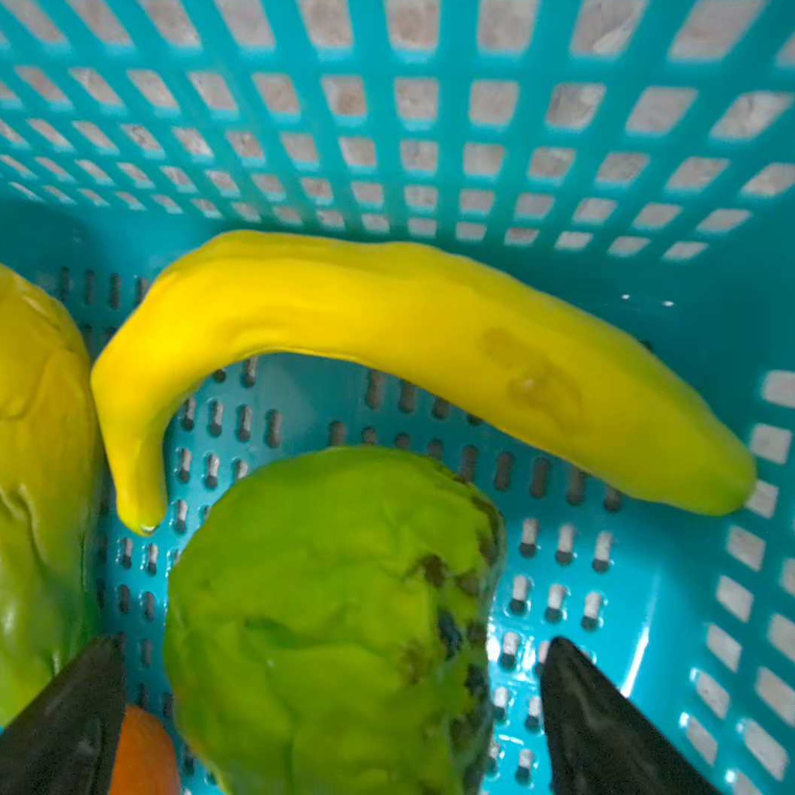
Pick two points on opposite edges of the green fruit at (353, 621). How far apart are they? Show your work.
Actual size ≈ 5.8 cm
Endpoints: (167, 621), (487, 621)
Size in pixels = 487 - 167 = 320 px
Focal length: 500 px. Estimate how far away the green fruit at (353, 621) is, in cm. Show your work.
Depth = focal length × actual size / size in pixels = 500 × 5.8 / 320 = 9.1 cm
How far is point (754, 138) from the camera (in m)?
0.07
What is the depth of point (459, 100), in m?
0.08
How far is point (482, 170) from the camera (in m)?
0.10
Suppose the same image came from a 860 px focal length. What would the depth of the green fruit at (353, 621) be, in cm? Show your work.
Depth = focal length × actual size / size in pixels = 860 × 5.8 / 320 = 15.6 cm
